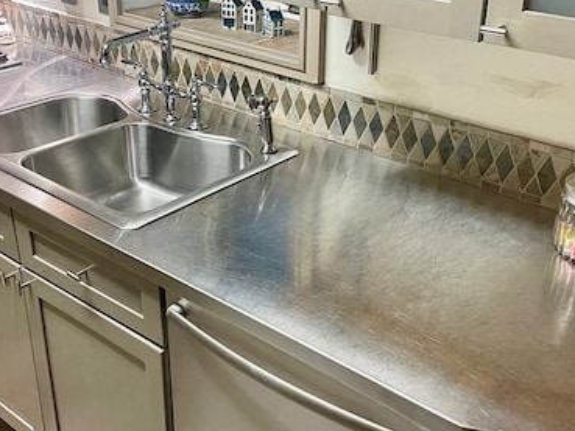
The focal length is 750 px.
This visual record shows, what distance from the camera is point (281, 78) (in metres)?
1.88

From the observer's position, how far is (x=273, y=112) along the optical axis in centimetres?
193

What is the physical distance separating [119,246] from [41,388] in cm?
68

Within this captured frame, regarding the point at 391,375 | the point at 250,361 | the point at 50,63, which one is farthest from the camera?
the point at 50,63

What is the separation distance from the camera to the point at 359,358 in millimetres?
1103

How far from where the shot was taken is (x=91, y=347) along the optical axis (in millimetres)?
1630

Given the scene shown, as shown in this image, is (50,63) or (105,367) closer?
(105,367)

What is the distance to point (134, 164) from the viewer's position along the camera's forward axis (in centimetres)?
200

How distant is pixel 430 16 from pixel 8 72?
1593 mm

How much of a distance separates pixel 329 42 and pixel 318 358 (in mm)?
889

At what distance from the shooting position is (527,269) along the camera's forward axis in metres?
1.34

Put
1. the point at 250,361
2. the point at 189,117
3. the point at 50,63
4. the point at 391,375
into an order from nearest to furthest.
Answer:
the point at 391,375 → the point at 250,361 → the point at 189,117 → the point at 50,63

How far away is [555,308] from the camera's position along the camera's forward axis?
1231mm

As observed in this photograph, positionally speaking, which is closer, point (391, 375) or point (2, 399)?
point (391, 375)

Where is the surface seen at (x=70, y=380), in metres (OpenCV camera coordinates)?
(-0.50, 0.38, 1.75)

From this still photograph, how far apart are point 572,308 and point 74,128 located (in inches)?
58.4

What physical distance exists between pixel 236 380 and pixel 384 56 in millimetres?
797

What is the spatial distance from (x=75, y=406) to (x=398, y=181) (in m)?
0.92

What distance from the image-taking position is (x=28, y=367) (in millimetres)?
1865

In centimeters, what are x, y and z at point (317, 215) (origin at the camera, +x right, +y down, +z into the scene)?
(6, 0, 151)

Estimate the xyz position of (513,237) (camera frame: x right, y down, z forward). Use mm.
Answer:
(435, 41, 1437)

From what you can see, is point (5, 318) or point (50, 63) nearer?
point (5, 318)

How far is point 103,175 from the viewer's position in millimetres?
1972
